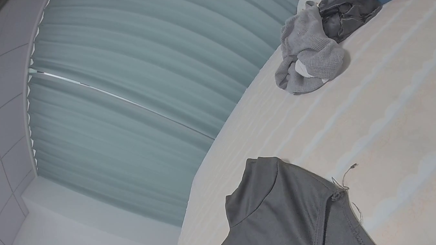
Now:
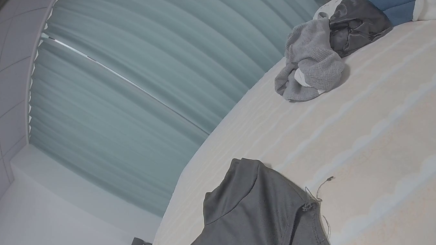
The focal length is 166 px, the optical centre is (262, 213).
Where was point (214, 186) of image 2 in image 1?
[233, 188]
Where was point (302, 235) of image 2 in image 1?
[334, 224]
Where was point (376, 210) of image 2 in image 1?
[403, 191]
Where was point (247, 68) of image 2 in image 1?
[241, 68]
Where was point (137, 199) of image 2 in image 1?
[153, 212]
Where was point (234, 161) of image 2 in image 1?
[249, 161]
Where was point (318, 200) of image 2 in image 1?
[345, 188]
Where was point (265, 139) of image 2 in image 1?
[276, 135]
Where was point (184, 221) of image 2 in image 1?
[206, 227]
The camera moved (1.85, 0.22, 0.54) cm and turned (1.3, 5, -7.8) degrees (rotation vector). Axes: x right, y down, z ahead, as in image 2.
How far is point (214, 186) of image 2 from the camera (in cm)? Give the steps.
Same point in image 1: (233, 188)
Lens distortion: small
Without the rotation = (233, 188) rotated by (-1.3, -5, 7.8) degrees = (221, 187)
Disparity in x = 221 − 214 = 7 px, too small to triangulate
Estimated depth ≈ 46.5 cm
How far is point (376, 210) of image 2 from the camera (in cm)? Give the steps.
Same point in image 1: (403, 191)
Lens distortion: too large to triangulate
Estimated depth ≈ 12.5 cm
